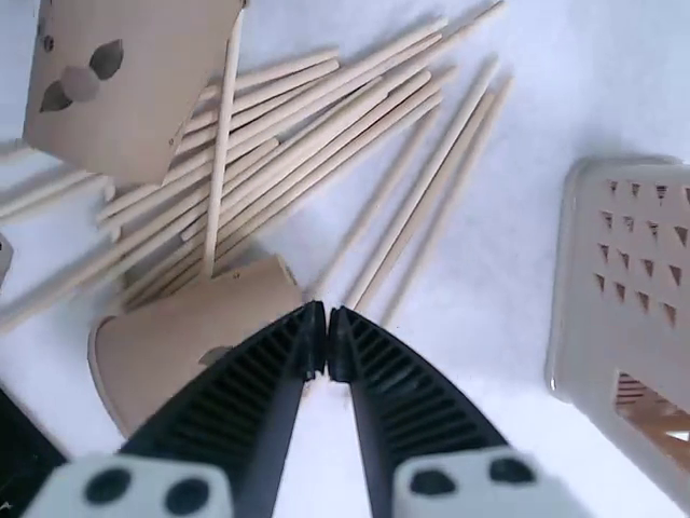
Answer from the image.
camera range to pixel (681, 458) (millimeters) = 190
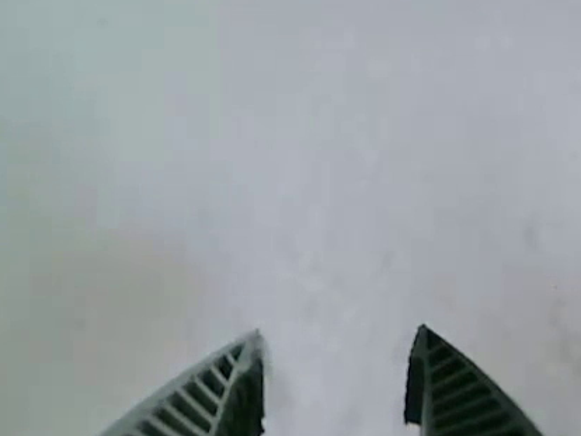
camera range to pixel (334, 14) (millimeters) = 285
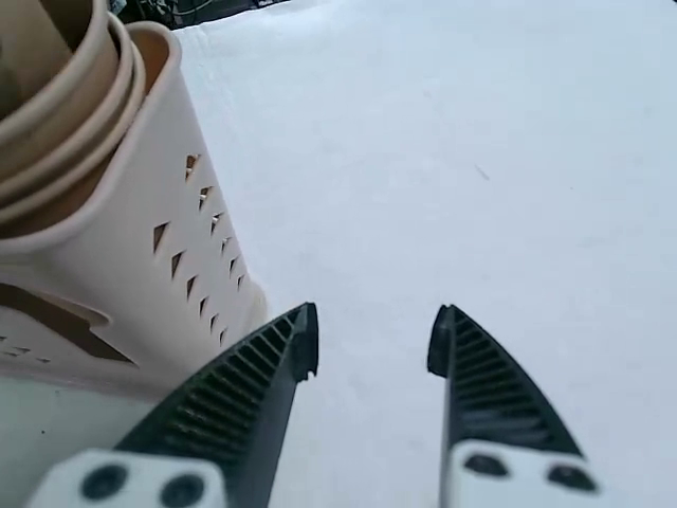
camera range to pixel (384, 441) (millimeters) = 223
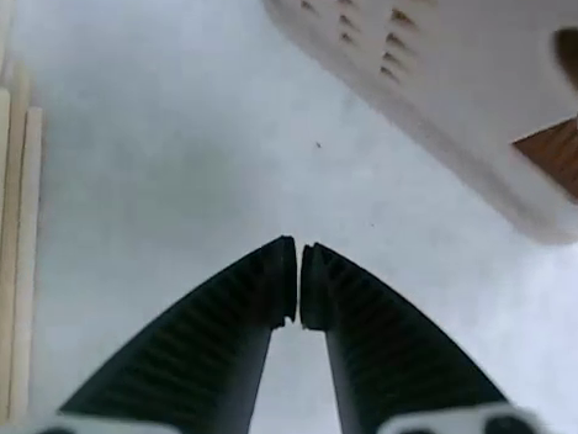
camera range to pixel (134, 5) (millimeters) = 203
